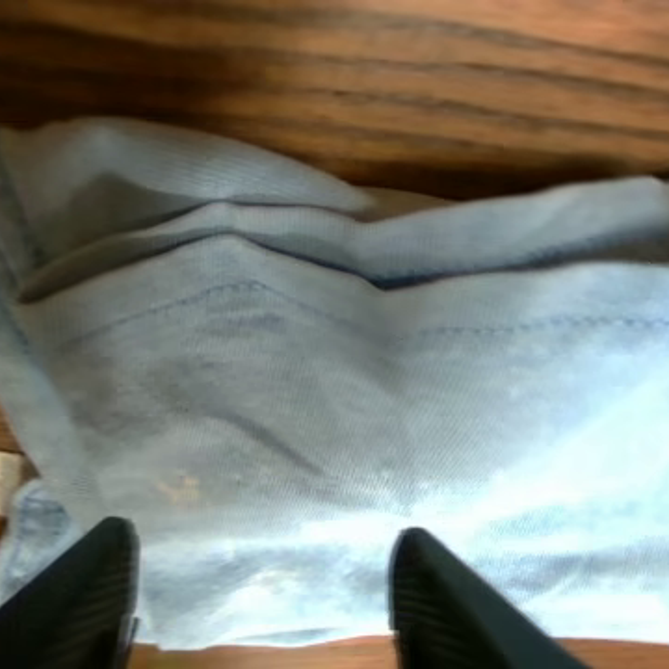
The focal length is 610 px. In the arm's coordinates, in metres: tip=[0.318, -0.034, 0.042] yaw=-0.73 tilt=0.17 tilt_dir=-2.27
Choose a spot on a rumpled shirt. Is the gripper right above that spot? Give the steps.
Rumpled shirt: pixel (378, 372)
Spot straight below the gripper: (263, 385)
Error right in the image ~ 0.024 m
Error up in the image ~ 0.001 m
Image right, in the arm's axes = (cos(yaw), sin(yaw)) = (cos(-0.73), sin(-0.73)) = (0.745, -0.667)
Image up, in the arm's axes = (-sin(yaw), cos(yaw)) = (0.667, 0.745)
Move = error right * image right + error up * image up = 0.024 * (0.745, -0.667) + 0.001 * (0.667, 0.745) = (0.019, -0.015) m
Target = tip + move = (0.318, -0.034) + (0.019, -0.015) = (0.337, -0.049) m
Distance to move = sqrt(0.019**2 + (-0.015)**2) = 0.024 m
Lined up (within 0.02 m)? 0.024 >= 0.02, so no
